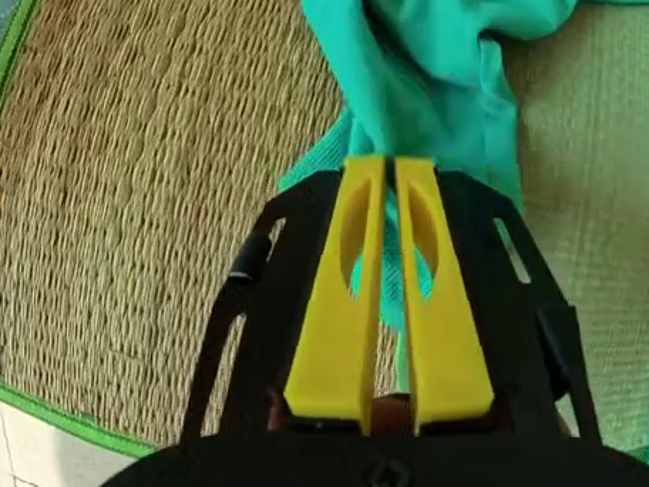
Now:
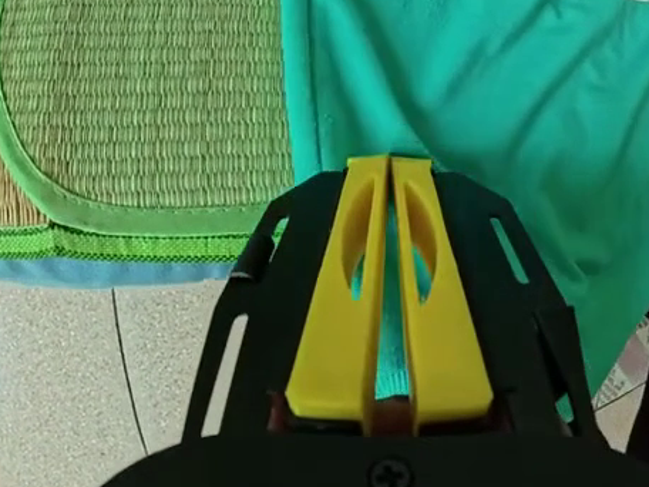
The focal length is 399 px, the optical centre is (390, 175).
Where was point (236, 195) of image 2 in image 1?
hidden
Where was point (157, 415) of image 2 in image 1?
hidden
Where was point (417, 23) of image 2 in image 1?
out of view
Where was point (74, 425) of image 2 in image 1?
hidden
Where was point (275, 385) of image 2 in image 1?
on the gripper
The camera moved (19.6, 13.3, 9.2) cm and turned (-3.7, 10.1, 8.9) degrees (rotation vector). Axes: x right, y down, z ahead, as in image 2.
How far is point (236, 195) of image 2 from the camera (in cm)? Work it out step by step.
Same point in image 1: hidden, so can't triangulate
Depth ≈ 18.5 cm
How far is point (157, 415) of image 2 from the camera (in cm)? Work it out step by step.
Same point in image 1: hidden, so can't triangulate
Depth ≈ 65.4 cm
